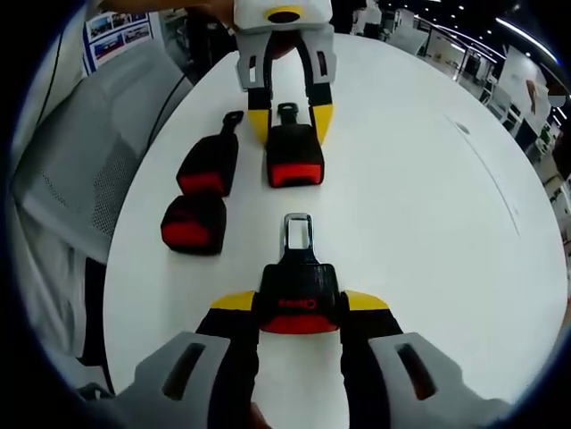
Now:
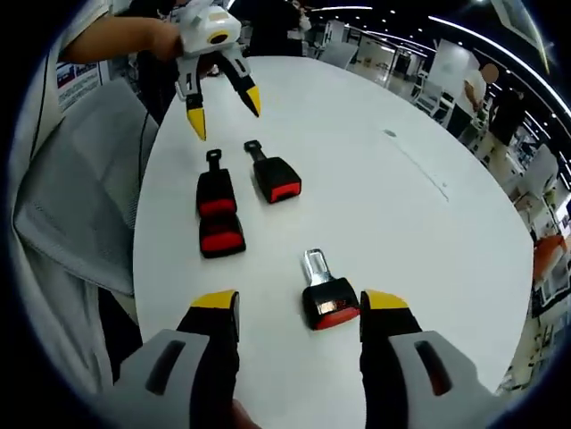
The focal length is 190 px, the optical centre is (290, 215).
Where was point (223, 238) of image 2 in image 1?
[189, 230]
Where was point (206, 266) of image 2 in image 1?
[171, 260]
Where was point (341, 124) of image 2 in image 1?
[409, 105]
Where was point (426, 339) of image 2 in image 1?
on the gripper
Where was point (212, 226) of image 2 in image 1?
[183, 210]
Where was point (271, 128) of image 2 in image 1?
hidden
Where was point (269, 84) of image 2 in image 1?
hidden
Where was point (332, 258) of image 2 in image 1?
hidden
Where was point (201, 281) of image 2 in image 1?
[165, 279]
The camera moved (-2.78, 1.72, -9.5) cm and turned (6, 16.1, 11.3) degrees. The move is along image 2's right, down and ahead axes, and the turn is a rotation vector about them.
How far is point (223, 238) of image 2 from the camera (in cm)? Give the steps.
Same point in image 1: (189, 230)
Lens distortion: too large to triangulate
Estimated depth ≈ 19.2 cm
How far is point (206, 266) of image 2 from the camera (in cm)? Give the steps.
Same point in image 1: (171, 260)
Lens distortion: too large to triangulate
Estimated depth ≈ 19.9 cm
